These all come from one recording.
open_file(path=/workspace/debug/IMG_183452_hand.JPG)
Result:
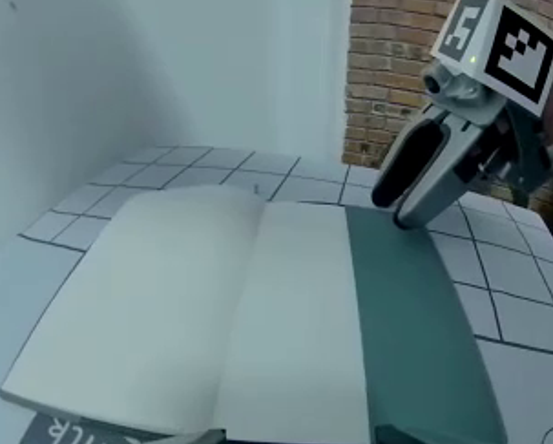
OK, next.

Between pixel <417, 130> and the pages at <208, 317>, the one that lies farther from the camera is pixel <417, 130>.
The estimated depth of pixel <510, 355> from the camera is 13 cm.
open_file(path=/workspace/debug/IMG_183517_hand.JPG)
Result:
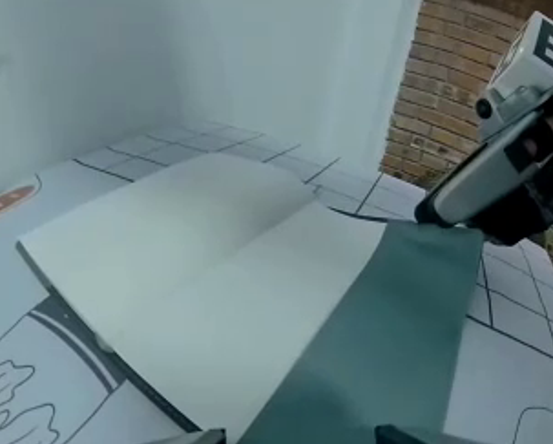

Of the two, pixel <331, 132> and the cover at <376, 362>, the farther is pixel <331, 132>.
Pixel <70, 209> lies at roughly 24 cm from the camera.
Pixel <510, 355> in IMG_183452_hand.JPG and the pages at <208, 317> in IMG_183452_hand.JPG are 20 cm apart.
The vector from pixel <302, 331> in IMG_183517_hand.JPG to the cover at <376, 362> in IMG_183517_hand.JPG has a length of 4 cm.
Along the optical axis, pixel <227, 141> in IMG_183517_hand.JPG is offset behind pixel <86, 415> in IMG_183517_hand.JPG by 34 cm.
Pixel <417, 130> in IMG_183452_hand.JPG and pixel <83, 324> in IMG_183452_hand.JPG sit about 31 cm from each other.
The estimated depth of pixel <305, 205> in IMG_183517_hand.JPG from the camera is 26 cm.
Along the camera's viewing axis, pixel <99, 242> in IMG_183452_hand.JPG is 24 cm out.
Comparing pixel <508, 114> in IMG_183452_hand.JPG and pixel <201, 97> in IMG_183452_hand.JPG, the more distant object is pixel <201, 97> in IMG_183452_hand.JPG.
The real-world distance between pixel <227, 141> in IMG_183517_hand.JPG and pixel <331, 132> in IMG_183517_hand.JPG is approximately 77 cm.
